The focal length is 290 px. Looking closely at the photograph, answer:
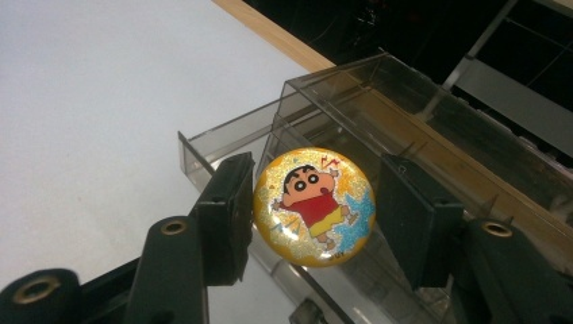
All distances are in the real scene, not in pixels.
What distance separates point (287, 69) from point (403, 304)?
0.310 m

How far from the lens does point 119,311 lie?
6.0 centimetres

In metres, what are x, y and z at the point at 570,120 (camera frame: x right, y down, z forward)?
(1.285, -0.185, 1.318)

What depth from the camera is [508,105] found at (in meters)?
1.416

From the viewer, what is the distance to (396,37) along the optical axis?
163.3cm

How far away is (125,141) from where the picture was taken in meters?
0.251

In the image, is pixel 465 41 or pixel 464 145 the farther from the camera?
pixel 465 41

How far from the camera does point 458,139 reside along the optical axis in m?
0.243

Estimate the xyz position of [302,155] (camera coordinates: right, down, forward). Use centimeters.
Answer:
(0.5, -0.2, 9.4)

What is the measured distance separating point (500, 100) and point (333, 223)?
171.7 cm

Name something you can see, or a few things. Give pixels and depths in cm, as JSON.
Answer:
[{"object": "cartoon badge", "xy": [314, 205], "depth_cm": 8.6}]

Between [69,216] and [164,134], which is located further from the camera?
[164,134]

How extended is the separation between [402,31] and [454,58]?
1.082ft

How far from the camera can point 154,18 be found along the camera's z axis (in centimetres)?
40.0

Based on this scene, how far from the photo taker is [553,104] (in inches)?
52.22

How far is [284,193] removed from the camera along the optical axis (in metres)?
0.089

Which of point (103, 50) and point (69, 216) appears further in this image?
point (103, 50)

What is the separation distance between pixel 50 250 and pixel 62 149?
8.7 centimetres
